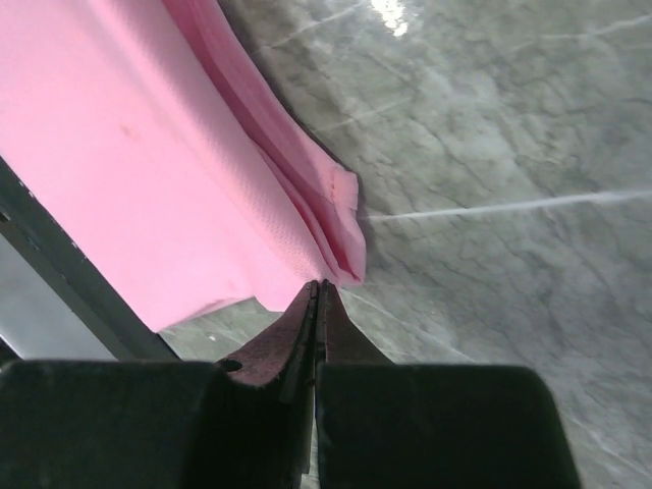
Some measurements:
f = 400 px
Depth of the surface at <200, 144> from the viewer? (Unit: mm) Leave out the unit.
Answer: 149
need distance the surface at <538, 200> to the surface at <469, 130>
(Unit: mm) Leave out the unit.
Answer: 32
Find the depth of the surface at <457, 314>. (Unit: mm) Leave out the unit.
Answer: 169
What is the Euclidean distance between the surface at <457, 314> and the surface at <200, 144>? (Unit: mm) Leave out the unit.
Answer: 124
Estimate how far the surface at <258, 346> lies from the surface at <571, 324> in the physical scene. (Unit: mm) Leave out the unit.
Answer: 118
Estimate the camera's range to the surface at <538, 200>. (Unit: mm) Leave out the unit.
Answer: 129
